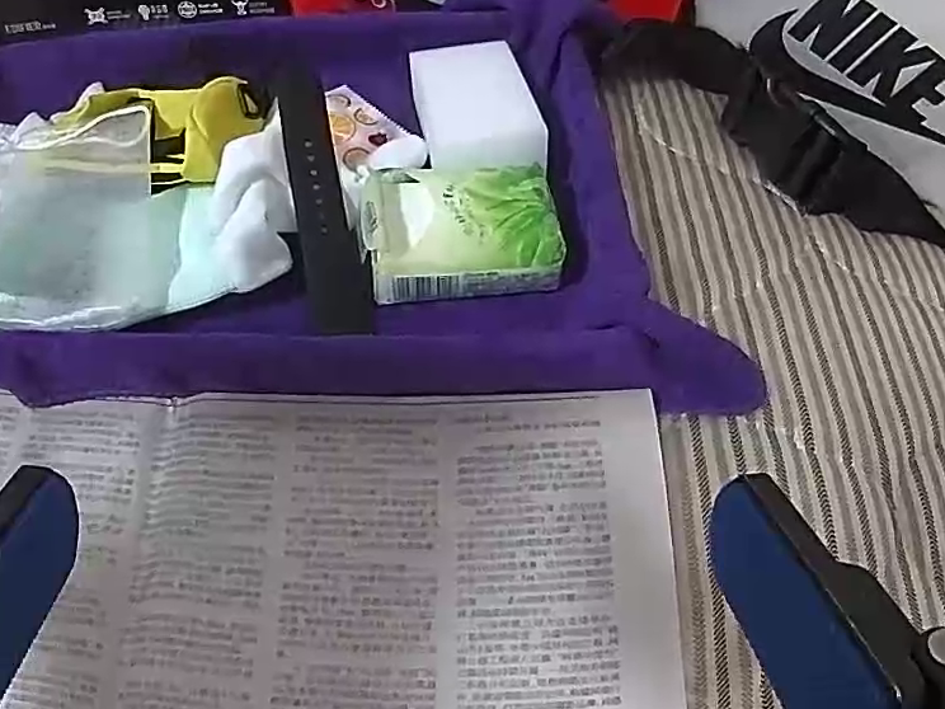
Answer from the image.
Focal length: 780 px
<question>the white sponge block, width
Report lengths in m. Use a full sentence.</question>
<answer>To grasp the white sponge block, the gripper must open about 0.054 m.</answer>
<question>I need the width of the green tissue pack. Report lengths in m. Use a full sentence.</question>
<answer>The green tissue pack is approximately 0.051 m in width.</answer>
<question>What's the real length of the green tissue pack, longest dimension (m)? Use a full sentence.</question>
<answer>At full length, the green tissue pack measures close to 0.077 m.</answer>
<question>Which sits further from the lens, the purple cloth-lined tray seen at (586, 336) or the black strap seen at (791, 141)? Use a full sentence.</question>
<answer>Of the black strap seen at (791, 141) and the purple cloth-lined tray seen at (586, 336), the more remote from the camera is the black strap.</answer>
